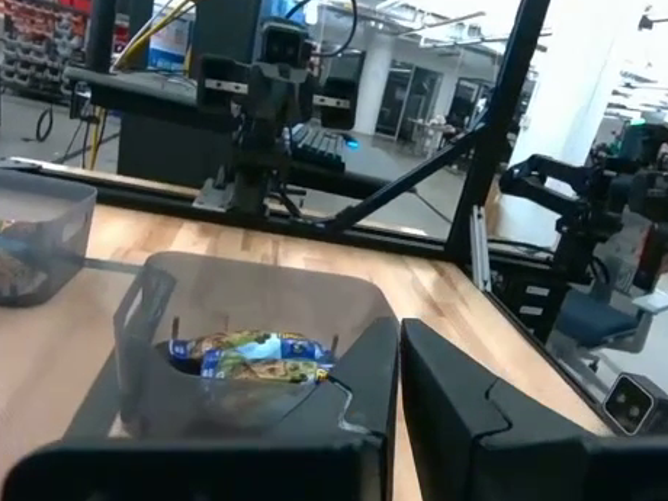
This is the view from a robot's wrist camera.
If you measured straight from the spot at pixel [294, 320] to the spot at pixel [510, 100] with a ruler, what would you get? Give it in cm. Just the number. 50.5
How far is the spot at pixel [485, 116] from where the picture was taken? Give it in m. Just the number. 0.727
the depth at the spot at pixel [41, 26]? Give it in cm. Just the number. 388.1
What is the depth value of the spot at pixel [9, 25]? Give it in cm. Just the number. 384.7
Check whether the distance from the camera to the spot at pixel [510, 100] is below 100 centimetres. Yes
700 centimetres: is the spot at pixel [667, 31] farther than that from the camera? No
